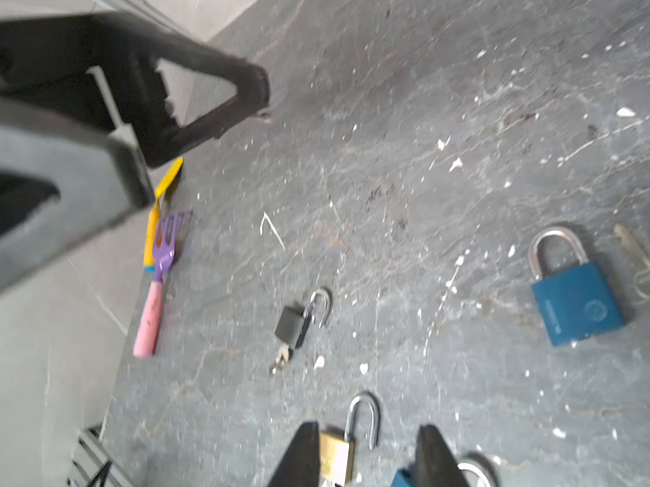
For the black padlock seen at 296,319 to end up where the brass padlock seen at 337,447 is, the camera-frame move is 4.4 cm to the right, 7.6 cm down and 6.8 cm back.
For the brass padlock seen at 337,447 to get to the blue padlock seen at 577,303, it must be dragged across the image to the right.
Pushing the black padlock seen at 296,319 to the blue padlock seen at 577,303 moves it, in depth from the camera, closer
Looking at the image, the brass padlock seen at 337,447 is positioned relative to the blue padlock seen at 577,303 in this vertical direction: down.
